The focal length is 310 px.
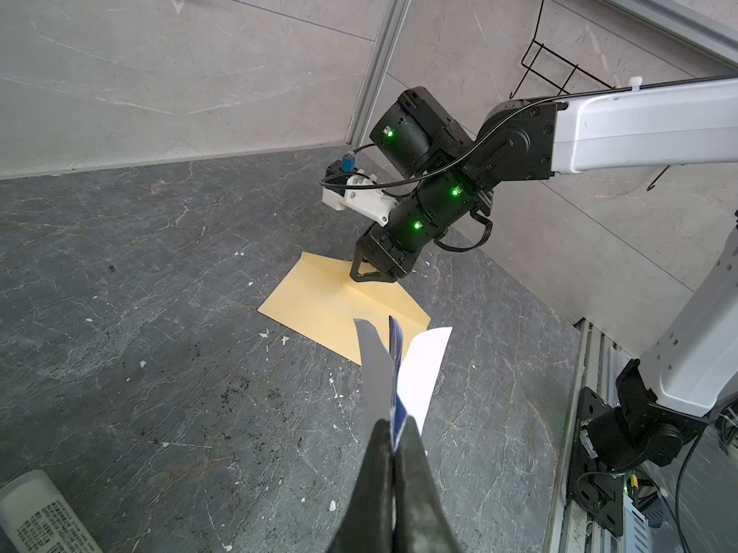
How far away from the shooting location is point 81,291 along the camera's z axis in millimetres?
345

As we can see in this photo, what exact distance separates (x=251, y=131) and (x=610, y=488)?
2.617ft

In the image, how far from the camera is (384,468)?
0.074 m

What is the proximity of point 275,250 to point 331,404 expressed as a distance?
23.2 cm

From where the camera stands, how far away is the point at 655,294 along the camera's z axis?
575 mm

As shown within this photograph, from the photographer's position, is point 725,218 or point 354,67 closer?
point 725,218

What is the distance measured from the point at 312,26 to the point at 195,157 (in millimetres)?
319

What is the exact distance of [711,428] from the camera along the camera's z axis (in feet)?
1.844

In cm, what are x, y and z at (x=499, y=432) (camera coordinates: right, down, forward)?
(17.5, 19.3, 40.5)

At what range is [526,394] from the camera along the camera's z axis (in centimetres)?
46.4

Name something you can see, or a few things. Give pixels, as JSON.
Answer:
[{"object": "letter", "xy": [425, 368]}]

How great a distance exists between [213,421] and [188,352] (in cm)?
7.5

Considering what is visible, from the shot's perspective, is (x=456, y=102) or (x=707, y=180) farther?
(x=456, y=102)

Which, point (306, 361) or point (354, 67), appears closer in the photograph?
point (306, 361)

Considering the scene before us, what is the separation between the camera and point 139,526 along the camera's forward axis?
25.1 cm

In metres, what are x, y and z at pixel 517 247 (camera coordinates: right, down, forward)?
(0.358, -0.067, 0.712)

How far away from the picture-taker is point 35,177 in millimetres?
414

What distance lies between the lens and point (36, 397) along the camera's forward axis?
279mm
